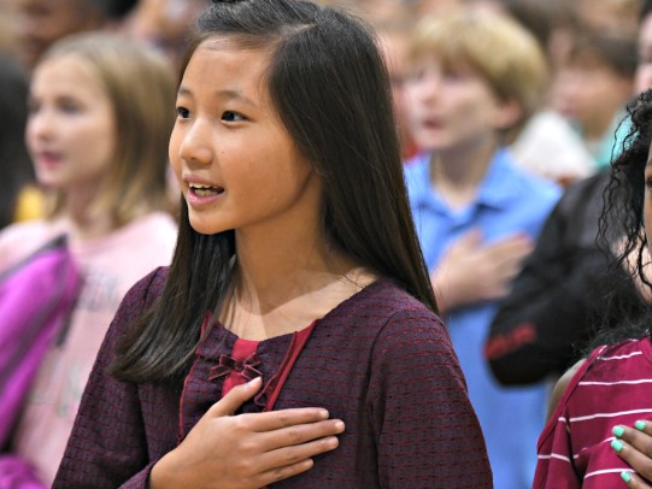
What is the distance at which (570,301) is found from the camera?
6270mm

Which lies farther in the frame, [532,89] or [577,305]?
[532,89]

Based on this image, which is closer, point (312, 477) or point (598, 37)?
point (312, 477)

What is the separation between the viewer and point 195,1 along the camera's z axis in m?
13.2

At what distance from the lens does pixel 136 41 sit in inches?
317

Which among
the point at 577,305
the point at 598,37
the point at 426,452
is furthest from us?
the point at 598,37

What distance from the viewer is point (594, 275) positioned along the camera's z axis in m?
5.92

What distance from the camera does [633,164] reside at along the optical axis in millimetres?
4600

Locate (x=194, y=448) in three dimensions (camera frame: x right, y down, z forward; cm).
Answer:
(-21, 32, 431)

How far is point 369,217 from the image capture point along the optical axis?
4484 mm

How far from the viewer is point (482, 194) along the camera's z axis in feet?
26.2

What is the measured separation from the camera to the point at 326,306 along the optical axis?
14.6ft

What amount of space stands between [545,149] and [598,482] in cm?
654

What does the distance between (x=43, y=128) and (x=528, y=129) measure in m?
3.66

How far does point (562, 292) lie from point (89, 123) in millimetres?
1588

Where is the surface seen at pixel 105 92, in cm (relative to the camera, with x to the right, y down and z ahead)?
(-60, -42, 741)

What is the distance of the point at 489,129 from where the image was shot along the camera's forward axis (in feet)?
27.5

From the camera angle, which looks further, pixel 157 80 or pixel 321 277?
pixel 157 80

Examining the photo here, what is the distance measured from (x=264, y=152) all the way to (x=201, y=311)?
0.41 m

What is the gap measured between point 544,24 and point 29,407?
469cm

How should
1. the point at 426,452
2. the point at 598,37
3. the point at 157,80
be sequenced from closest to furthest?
the point at 426,452, the point at 157,80, the point at 598,37

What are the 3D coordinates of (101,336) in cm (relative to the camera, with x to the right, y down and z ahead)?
(-55, 23, 671)

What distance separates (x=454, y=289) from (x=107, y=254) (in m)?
1.06
